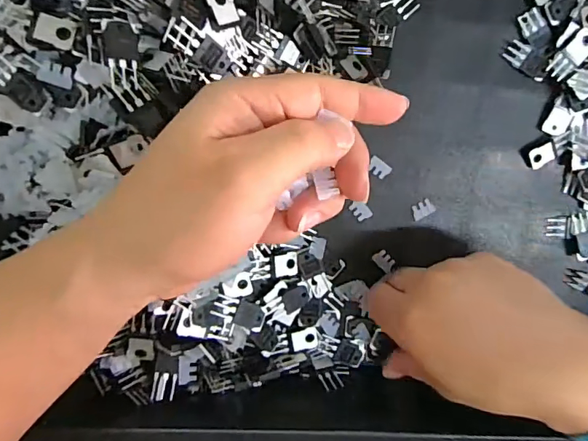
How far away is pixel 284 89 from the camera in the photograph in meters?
0.189

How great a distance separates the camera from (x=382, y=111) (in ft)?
0.684

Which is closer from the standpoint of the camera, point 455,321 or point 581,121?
point 455,321

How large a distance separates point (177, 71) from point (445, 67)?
0.177 m

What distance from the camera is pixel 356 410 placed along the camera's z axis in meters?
0.551

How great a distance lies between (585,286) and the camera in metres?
0.329

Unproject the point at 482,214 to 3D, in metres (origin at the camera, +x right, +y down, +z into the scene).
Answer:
(0.136, -0.005, 0.320)

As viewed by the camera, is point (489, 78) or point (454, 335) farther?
point (489, 78)

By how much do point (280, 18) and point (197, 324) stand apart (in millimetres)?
188

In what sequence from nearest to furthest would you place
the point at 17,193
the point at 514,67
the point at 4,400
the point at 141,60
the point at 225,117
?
the point at 225,117 → the point at 4,400 → the point at 141,60 → the point at 17,193 → the point at 514,67

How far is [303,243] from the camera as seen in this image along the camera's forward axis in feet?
1.046

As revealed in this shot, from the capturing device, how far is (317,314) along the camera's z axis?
325 mm

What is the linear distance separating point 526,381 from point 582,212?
159mm

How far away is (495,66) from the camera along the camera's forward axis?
11.86 inches

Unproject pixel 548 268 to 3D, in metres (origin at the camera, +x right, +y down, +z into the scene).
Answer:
(0.189, 0.035, 0.329)

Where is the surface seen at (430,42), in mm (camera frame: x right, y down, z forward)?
(92, -120, 296)

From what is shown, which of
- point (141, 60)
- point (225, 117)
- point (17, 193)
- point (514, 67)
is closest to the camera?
point (225, 117)

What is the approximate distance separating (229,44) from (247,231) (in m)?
0.119

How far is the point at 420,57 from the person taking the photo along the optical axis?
0.298m

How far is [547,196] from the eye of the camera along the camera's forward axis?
320 millimetres

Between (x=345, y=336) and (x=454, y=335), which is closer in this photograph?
(x=454, y=335)

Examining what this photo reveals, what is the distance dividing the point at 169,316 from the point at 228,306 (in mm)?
35

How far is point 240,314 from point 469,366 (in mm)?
139
